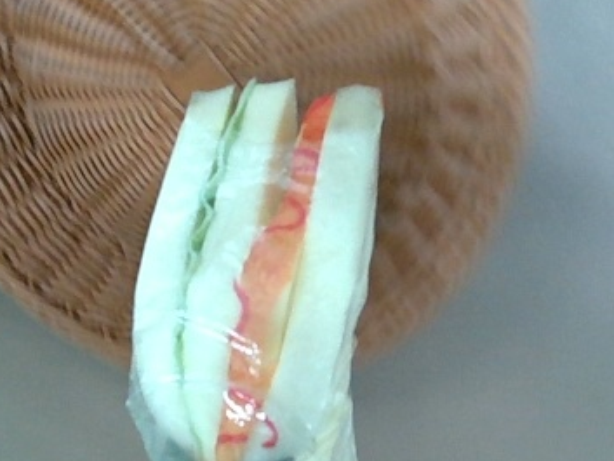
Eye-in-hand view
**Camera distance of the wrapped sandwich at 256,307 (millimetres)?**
141 mm.

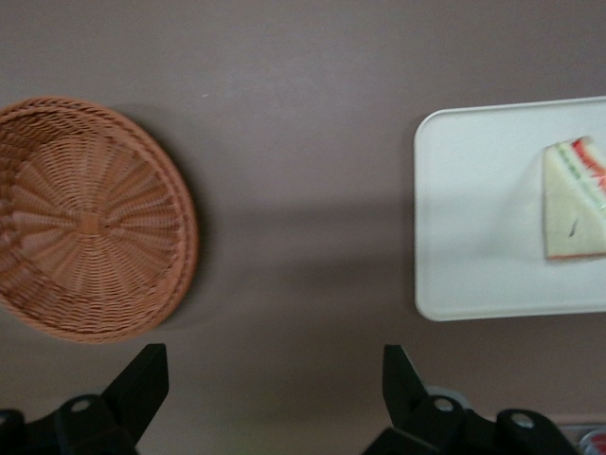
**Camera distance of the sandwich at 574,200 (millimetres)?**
443 mm.

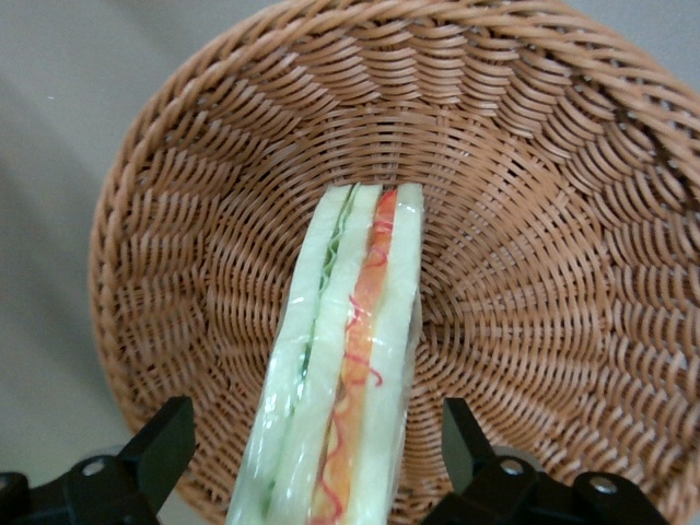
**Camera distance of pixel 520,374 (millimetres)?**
218 mm.

